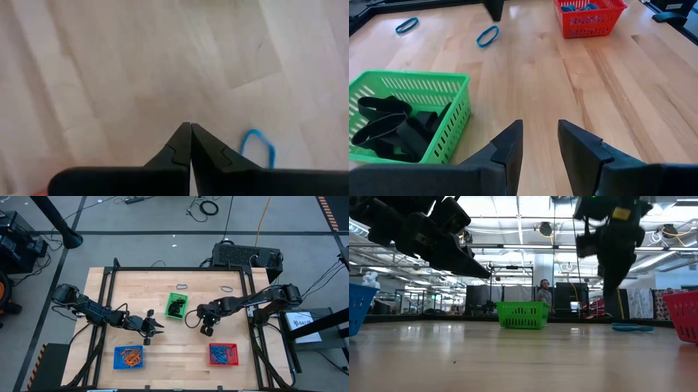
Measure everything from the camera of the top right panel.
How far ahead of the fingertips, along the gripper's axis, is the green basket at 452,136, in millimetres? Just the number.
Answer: 69
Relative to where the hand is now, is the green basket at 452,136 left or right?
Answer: left
